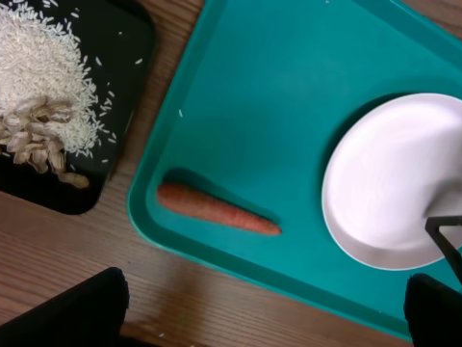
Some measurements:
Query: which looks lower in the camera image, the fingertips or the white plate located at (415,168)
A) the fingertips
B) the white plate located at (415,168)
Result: A) the fingertips
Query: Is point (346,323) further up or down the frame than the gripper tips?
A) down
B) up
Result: A) down
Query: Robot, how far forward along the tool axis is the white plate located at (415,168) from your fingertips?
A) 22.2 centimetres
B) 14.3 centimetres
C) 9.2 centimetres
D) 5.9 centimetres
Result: A) 22.2 centimetres
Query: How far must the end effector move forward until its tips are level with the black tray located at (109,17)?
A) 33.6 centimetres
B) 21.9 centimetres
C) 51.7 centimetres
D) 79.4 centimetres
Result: B) 21.9 centimetres
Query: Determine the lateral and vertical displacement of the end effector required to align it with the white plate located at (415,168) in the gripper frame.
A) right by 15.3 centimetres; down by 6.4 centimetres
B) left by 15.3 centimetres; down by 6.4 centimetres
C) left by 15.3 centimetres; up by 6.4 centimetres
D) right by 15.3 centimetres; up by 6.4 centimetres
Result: A) right by 15.3 centimetres; down by 6.4 centimetres
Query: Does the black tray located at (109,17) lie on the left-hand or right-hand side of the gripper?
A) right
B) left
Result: B) left
